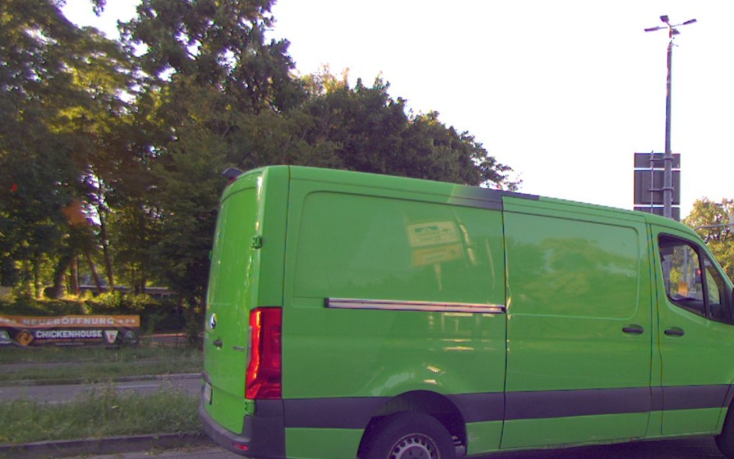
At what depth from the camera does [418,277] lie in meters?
4.97

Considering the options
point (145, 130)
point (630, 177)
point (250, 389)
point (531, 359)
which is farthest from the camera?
point (145, 130)

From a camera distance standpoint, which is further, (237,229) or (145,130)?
(145,130)

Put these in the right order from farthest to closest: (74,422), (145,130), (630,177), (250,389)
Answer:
1. (145,130)
2. (630,177)
3. (74,422)
4. (250,389)

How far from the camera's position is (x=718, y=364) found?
6048mm

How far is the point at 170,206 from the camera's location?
23744 millimetres

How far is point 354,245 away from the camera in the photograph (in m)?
4.87

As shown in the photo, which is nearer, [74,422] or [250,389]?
[250,389]

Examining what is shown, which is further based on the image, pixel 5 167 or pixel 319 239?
pixel 5 167

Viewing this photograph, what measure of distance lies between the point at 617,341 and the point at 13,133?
21649 mm

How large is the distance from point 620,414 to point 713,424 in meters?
1.21

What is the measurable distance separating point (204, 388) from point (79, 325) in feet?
65.1

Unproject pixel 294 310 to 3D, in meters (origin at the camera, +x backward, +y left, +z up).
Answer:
(-4.65, 0.46, -0.51)

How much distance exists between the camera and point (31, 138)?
22712 millimetres

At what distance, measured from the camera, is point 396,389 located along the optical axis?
198 inches

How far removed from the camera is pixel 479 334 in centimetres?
511

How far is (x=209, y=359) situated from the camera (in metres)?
5.21

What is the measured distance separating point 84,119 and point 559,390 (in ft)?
163

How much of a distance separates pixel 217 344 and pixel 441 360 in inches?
60.1

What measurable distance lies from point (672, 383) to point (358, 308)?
300 cm

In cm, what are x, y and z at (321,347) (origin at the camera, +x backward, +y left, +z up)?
(-464, 29, -75)

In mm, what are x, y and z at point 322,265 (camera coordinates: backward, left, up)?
(-4761, 285, -236)

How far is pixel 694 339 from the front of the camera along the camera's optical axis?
235 inches
